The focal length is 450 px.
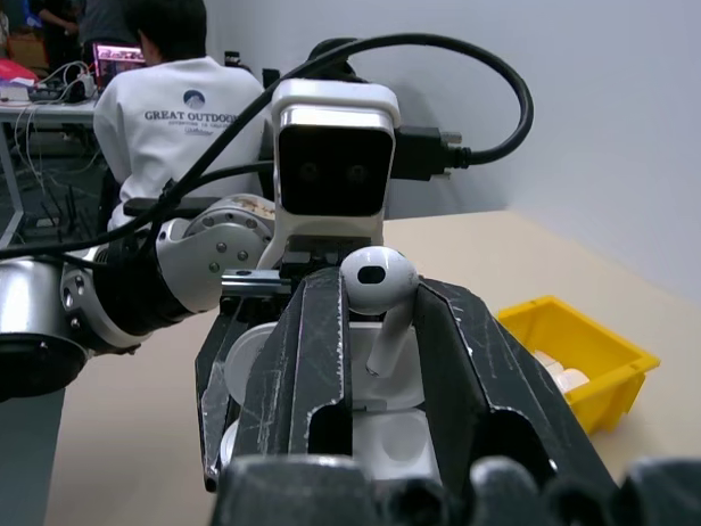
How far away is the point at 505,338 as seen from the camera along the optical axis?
0.232ft

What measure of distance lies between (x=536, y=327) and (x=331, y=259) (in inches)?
16.09

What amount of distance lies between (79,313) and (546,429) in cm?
28.6

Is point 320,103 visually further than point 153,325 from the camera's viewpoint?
No

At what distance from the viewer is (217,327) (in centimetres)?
17.4

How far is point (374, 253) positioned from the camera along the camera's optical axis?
0.100 metres

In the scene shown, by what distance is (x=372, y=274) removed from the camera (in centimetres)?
9.9

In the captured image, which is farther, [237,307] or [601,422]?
[601,422]

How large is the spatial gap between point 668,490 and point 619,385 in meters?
0.432

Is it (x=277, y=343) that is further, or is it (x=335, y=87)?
(x=335, y=87)

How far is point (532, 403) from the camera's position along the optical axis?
6.2cm

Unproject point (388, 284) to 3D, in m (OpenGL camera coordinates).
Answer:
(0.008, -0.005, -0.097)

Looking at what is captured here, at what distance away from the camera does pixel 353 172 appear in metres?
0.160

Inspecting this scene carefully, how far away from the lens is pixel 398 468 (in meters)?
0.121

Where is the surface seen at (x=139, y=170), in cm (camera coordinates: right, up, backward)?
(-57.6, 25.3, -122.2)

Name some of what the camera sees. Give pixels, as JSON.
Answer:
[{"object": "seated person", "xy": [158, 101]}]

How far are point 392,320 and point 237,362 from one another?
0.049 m

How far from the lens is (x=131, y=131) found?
118.2cm
